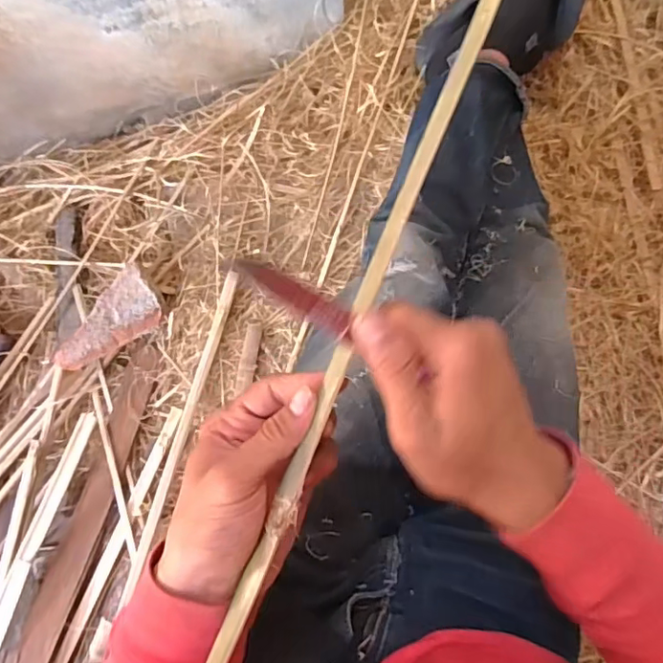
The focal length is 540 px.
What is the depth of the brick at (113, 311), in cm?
84.0
